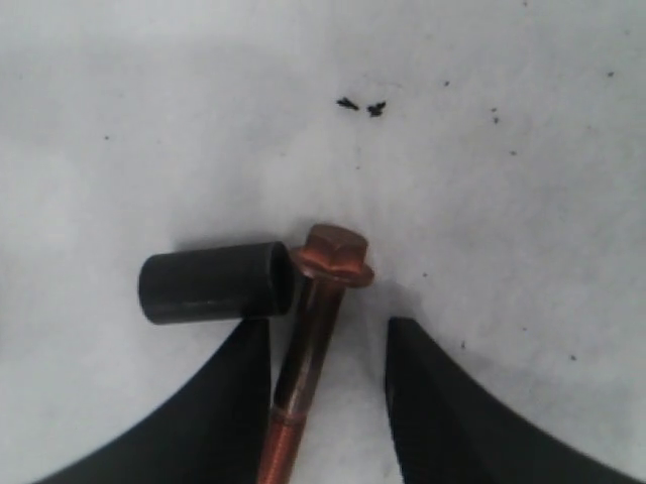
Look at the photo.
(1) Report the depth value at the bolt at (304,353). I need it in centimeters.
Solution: 11 cm
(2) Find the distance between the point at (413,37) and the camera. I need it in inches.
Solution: 4 in
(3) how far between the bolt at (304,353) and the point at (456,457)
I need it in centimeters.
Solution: 5 cm
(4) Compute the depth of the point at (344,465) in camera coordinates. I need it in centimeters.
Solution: 12 cm
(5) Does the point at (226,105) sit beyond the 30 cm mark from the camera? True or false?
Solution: false
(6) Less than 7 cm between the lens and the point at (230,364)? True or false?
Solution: false
